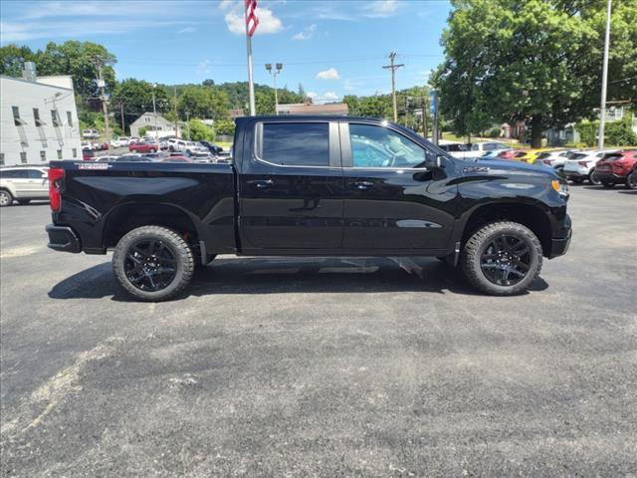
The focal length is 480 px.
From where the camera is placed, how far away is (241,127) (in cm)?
503

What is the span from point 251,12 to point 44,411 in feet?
54.5

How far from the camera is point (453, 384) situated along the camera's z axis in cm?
323

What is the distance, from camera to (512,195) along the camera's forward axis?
493 centimetres

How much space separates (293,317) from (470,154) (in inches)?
1020

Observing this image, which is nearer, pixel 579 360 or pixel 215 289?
pixel 579 360

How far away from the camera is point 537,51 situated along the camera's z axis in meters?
32.0

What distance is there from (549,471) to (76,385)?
305 centimetres

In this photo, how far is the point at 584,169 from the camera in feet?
69.6

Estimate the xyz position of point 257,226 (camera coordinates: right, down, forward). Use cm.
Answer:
(-63, -13, 495)

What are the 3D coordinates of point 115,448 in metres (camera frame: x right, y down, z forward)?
(-1.13, 1.17, 2.67)

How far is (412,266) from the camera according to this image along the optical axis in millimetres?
6414

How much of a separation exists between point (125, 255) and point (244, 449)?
3062 mm

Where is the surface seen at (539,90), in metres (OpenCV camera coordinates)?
(14.81, -9.95, 32.06)

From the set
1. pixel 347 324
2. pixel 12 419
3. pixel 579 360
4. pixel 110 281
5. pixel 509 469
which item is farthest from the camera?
pixel 110 281

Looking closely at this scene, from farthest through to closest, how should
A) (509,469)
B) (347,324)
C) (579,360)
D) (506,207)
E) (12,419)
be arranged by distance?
(506,207) > (347,324) > (579,360) > (12,419) > (509,469)

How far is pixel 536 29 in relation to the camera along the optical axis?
31609 millimetres

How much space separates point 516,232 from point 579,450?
279 cm

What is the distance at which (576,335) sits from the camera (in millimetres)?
4027

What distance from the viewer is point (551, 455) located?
250cm

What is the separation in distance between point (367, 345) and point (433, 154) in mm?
2115

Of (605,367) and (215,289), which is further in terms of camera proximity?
(215,289)

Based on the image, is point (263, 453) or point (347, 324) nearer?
point (263, 453)
